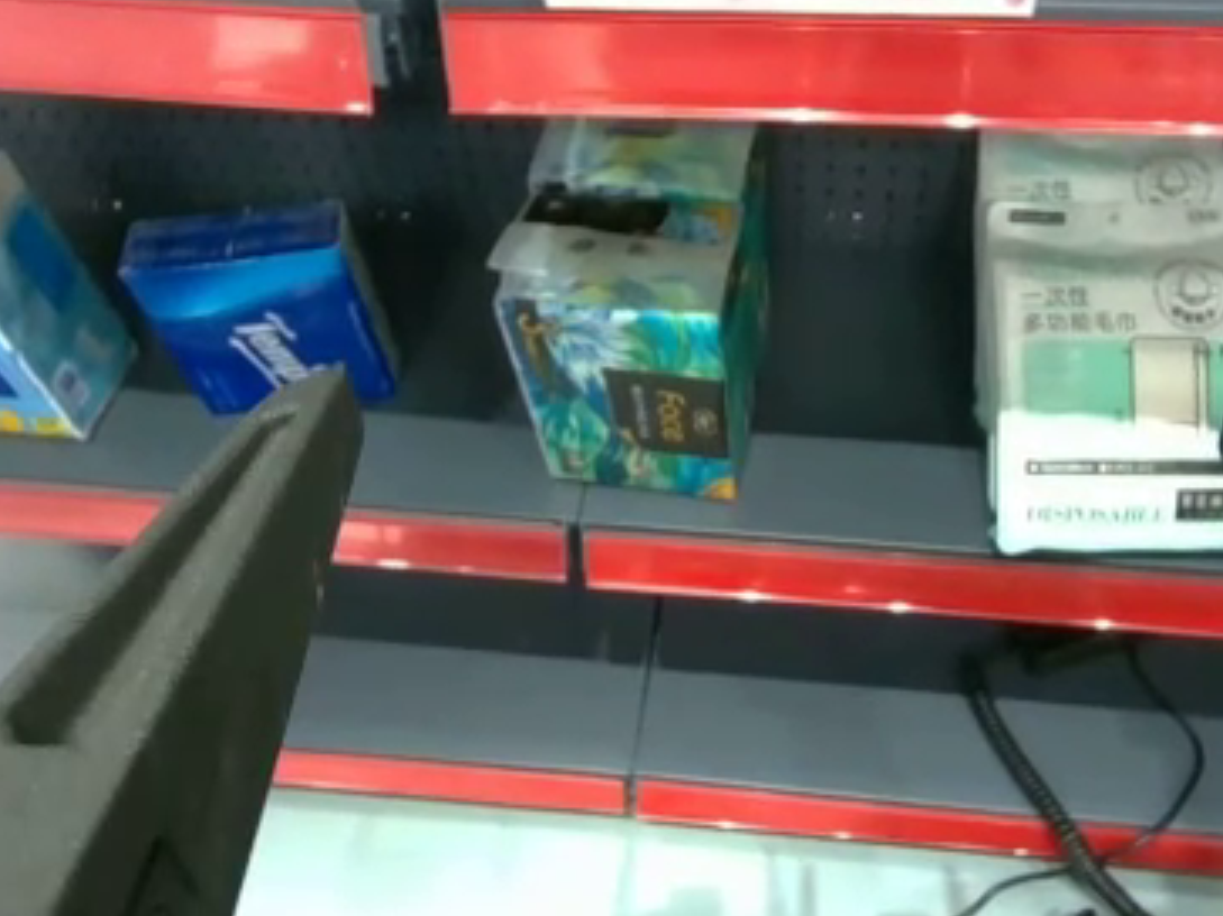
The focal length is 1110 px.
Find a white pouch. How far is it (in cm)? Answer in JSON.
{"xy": [1116, 345], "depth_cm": 72.4}
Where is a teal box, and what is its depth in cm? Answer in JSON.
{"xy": [635, 294], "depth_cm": 62.3}
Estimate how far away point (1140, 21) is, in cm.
41.4
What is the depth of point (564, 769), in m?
1.063
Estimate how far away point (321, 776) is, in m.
1.105
